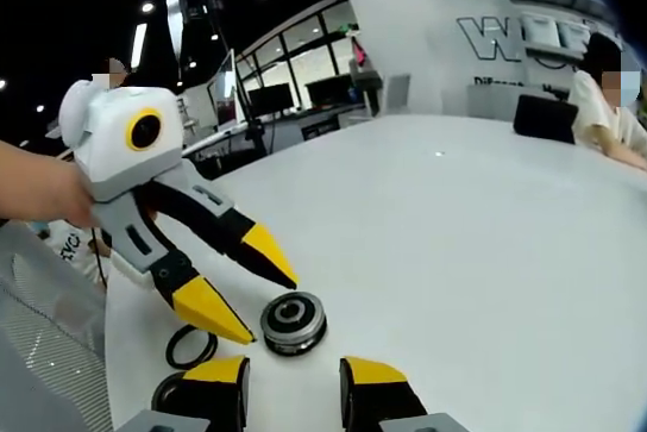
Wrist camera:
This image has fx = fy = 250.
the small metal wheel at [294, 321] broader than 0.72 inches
Yes.
